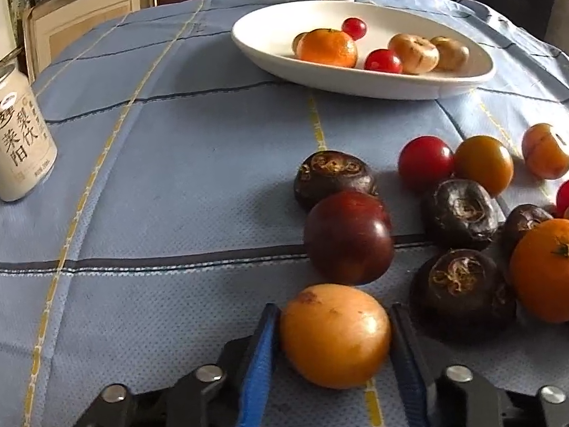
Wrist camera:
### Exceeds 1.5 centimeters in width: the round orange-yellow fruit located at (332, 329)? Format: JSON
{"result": true}

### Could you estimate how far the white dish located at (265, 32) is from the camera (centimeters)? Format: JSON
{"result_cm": 29.0}

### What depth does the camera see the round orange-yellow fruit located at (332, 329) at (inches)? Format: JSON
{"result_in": 3.9}

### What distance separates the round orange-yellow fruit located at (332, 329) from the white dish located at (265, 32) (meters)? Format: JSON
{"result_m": 0.317}

